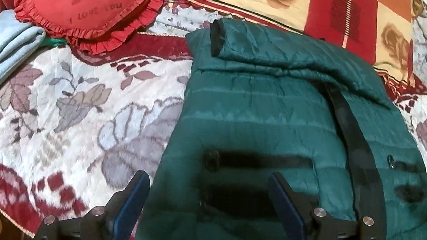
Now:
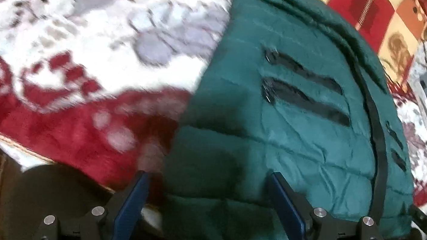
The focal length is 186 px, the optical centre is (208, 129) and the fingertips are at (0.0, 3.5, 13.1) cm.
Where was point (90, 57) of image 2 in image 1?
[75, 180]
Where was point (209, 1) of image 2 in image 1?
[165, 94]
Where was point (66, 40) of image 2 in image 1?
[57, 159]
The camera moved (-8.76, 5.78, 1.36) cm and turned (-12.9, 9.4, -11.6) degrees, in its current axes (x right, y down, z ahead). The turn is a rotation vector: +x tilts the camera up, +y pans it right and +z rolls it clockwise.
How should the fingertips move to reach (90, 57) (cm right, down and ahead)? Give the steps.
Match in image 1: (75, 180)
Lens distortion: too large to triangulate
Depth by eye ≈ 14.8 cm
Right of the camera ≈ -11.6 cm
Down from the camera ≈ -7.1 cm
Offset = (right, down, depth) − fingertips = (-11.6, -7.1, 14.8) − (0.0, 3.5, 13.1) = (-11.6, -10.6, 1.7) cm
Between the fingers? no
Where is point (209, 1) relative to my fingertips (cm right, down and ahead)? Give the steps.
Match in image 1: (165, 94)
Lens distortion: large, but it mostly cancels out here
Without the rotation = (165, 94) rotated by (12.9, -9.4, 11.6) degrees = (140, 32)
Shift in x = 140 − 209 = -69 px
Pixels from centre = 140 − 208 = -68 px
Depth = (focal length × move right − pixels from centre × move ahead) / shift = (186 × (-8.76) − (-68) × 1.36) / (-69) = (-1629.36 − (-92.48)) / (-69) = -1536.88 / (-69) = 22.3 cm
Right of the camera ≈ 0.2 cm
Down from the camera ≈ -18.5 cm
Offset = (right, down, depth) − fingertips = (0.2, -18.5, 22.3) − (0.0, 3.5, 13.1) = (0.2, -22.0, 9.2) cm
Between the fingers? no
